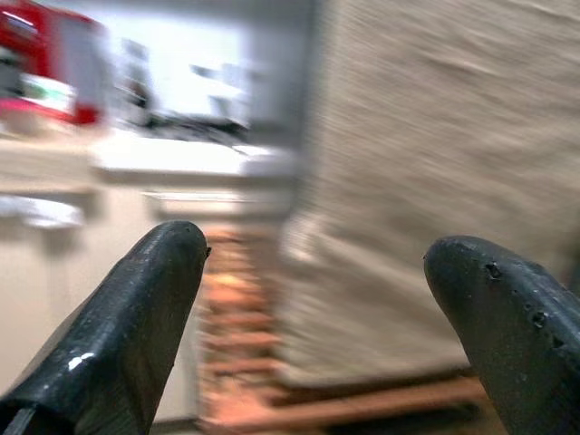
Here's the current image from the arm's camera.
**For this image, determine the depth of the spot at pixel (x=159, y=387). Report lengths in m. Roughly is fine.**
Approximately 0.07 metres.

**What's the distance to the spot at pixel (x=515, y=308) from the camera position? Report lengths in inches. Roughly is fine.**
Approximately 3 inches.

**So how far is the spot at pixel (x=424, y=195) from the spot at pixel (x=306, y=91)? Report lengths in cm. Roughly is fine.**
Approximately 15 centimetres.

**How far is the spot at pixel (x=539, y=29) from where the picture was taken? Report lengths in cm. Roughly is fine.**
Approximately 32 centimetres.

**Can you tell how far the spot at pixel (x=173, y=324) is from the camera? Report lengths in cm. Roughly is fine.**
Approximately 8 centimetres.

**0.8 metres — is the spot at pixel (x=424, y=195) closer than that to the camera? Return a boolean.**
True

